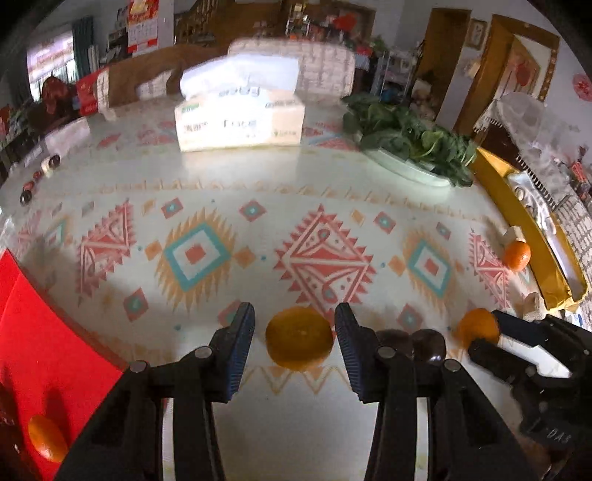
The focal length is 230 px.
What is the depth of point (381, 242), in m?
0.172
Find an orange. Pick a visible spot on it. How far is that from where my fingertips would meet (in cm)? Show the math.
Where the fingertips would meet: at (294, 308), depth ≈ 13.1 cm
Orange: at (299, 339), depth ≈ 9.6 cm
Ahead = object depth - fingertip depth = 9.6 - 13.1 = -3.5 cm
Right of the fingertips ≈ 0.2 cm
Down from the fingertips ≈ 0.5 cm
Distance = √(ahead² + right² + down²) = √((-3.5)² + 0.2² + 0.5²) = 3.5 cm
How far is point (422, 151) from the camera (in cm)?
22.1
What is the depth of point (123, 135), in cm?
25.4
